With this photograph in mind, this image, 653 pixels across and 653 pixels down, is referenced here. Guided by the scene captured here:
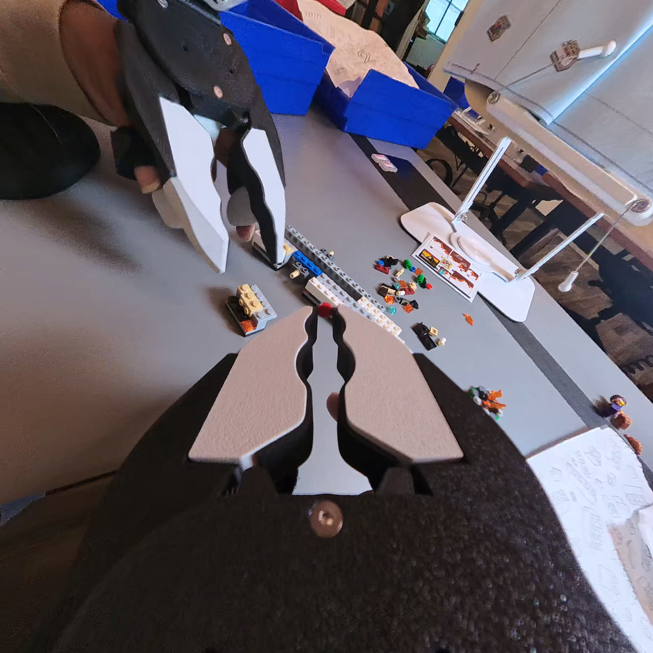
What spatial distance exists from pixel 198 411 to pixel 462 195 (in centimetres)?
350.7

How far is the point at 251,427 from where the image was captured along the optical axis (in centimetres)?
7.0

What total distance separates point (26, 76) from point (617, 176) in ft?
1.534

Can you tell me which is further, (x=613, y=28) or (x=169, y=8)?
(x=613, y=28)

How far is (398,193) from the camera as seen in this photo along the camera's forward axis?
0.463 m

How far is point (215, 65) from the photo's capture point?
16.6 cm

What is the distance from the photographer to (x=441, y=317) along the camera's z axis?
311mm

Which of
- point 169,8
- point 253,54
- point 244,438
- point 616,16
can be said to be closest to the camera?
point 244,438

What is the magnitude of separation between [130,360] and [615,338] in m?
3.469

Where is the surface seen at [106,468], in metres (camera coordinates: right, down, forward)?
(-0.107, 0.069, 0.134)

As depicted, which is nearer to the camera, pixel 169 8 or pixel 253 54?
pixel 169 8

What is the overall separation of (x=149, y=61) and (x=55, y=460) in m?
0.203

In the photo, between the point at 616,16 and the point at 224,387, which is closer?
the point at 224,387

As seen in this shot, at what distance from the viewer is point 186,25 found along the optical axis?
154mm

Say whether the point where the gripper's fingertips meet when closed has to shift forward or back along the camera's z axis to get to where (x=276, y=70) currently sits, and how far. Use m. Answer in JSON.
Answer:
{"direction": "forward", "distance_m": 0.250}

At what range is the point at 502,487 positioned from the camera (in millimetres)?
58

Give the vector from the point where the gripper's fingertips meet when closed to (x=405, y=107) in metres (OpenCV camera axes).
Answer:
(0.158, -0.427, 0.400)

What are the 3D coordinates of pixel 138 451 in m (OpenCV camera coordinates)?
(-0.044, 0.030, 0.065)

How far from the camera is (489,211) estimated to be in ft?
7.987

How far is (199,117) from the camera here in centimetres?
17.5

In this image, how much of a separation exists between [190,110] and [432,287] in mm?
282

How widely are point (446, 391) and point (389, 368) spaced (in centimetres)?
1.8

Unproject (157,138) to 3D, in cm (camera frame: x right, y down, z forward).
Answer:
(-8.7, -9.7, 14.1)

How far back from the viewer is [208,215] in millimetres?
160

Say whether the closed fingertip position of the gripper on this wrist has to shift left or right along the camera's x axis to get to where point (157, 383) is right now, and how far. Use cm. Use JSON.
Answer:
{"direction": "left", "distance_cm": 10.0}

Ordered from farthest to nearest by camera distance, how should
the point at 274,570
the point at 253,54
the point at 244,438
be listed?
1. the point at 253,54
2. the point at 244,438
3. the point at 274,570

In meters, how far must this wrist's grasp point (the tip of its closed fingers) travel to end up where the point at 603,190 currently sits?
0.314
